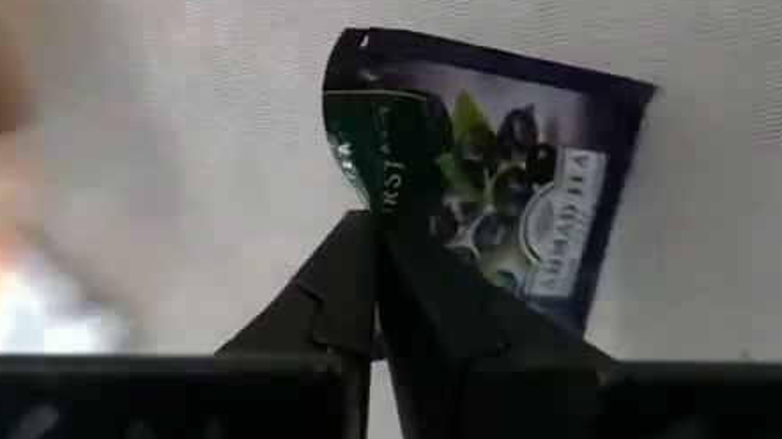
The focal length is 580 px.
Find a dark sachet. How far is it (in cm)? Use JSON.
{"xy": [482, 135], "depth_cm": 11.0}
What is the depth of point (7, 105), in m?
0.189
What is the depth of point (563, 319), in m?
0.119
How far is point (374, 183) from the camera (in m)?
0.107
